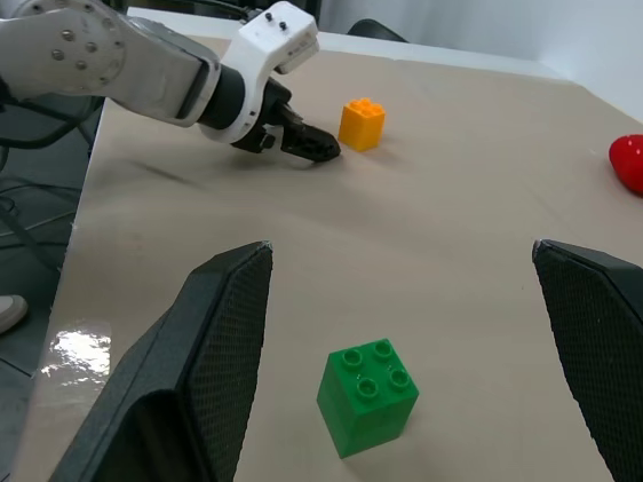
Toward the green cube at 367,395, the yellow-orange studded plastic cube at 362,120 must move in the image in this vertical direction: down.
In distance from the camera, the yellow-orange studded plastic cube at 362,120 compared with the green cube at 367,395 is farther.
